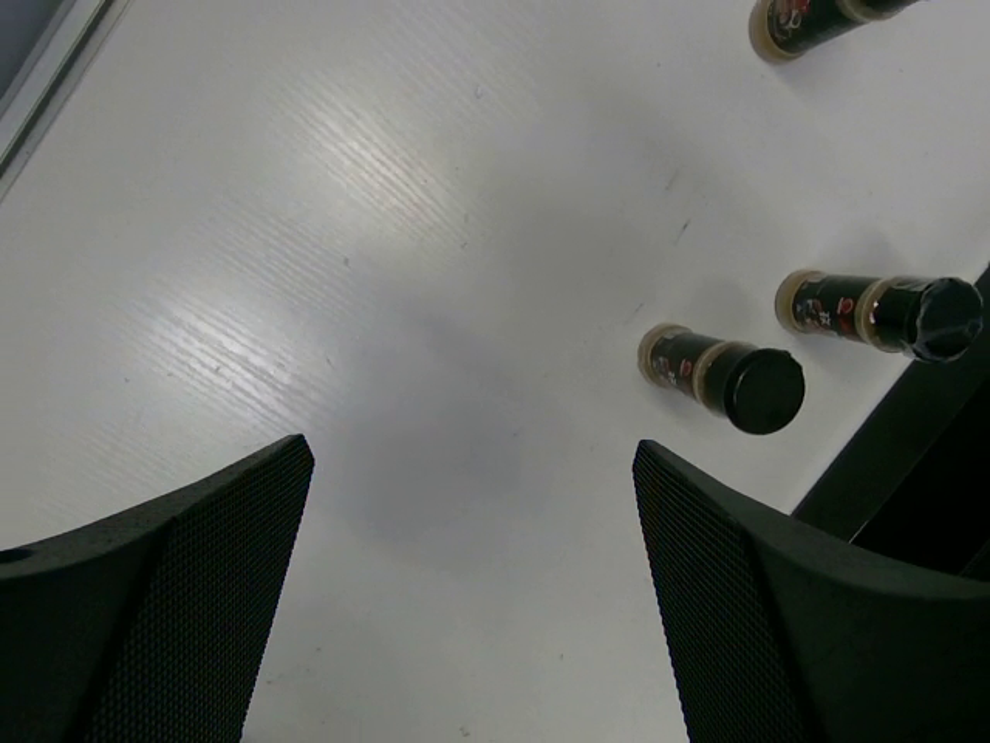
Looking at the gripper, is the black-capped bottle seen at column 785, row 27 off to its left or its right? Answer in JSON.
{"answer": "right"}

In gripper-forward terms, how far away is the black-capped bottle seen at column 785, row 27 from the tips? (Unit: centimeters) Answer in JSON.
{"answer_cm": 26.4}

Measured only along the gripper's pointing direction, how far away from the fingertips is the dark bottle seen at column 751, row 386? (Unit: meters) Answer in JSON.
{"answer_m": 0.089}

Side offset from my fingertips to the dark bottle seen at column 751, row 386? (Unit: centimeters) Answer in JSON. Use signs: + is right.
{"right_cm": 12.1}

